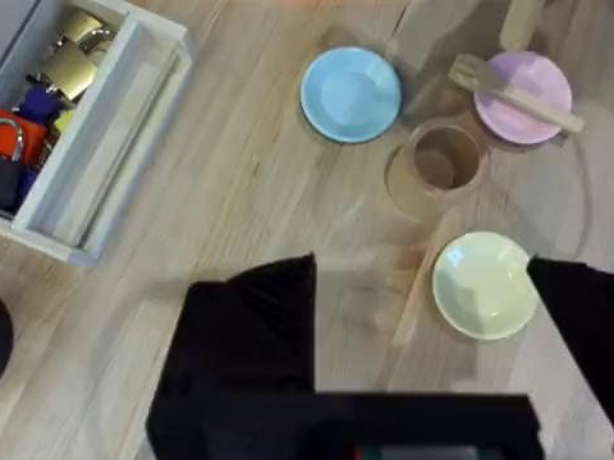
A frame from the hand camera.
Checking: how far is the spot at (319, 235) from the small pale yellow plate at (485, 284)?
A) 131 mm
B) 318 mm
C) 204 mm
A
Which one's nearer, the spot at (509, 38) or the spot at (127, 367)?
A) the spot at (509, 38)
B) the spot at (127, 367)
B
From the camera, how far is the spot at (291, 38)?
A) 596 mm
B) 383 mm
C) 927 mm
B
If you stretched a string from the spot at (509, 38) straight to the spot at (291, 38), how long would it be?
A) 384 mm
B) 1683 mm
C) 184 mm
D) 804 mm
C
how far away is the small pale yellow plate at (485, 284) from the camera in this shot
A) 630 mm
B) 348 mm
B
